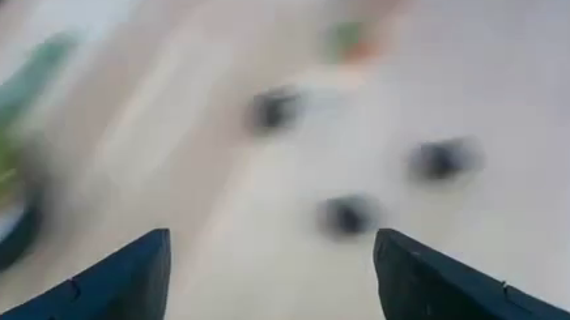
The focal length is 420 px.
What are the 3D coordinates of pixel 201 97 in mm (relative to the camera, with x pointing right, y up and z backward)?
(-60, 44, -299)

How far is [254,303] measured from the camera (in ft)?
0.813

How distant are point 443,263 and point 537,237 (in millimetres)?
224

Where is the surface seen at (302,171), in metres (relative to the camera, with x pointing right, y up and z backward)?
(0.011, -0.008, -0.281)

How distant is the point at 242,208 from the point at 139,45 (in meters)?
0.150

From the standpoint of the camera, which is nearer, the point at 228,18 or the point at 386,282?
the point at 386,282

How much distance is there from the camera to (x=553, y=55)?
12.81 inches

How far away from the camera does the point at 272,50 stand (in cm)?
31.8

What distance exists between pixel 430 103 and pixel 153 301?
262 millimetres

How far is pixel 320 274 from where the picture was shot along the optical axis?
0.842 feet

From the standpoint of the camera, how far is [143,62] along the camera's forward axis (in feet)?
1.006

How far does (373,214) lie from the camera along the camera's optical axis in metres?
0.273

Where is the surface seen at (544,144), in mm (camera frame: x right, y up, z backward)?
(169, 10, -298)

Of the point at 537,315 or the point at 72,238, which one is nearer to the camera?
the point at 537,315

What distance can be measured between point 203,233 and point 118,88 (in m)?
0.125

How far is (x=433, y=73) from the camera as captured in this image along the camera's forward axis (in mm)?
315

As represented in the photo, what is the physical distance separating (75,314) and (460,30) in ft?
1.102

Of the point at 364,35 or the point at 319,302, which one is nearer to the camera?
the point at 319,302

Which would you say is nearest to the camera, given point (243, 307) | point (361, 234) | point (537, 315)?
point (537, 315)

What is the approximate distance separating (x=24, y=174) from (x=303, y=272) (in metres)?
0.168

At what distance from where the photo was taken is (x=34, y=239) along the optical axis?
249 mm

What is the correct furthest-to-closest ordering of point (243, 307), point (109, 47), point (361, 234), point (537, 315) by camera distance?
point (109, 47)
point (361, 234)
point (243, 307)
point (537, 315)

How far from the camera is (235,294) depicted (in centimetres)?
24.9
